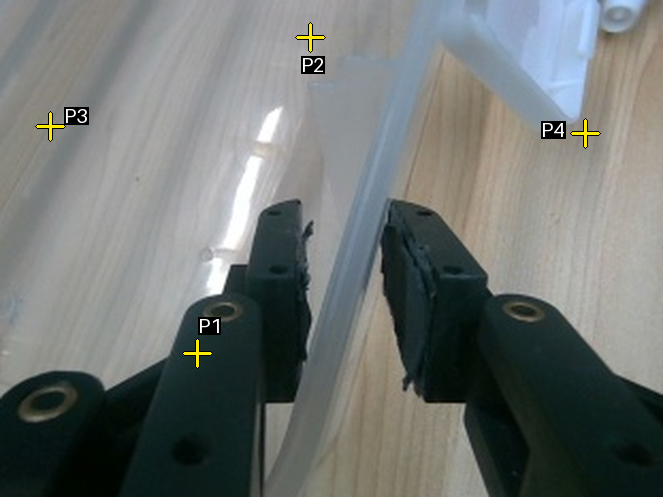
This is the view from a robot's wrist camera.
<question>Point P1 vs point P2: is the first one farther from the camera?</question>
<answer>no</answer>
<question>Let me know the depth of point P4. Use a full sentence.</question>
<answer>The camera sees point P4 at a depth of 7.4 inches.</answer>
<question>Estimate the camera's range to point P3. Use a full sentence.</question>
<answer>The distance from the camera to point P3 is 8.6 inches.</answer>
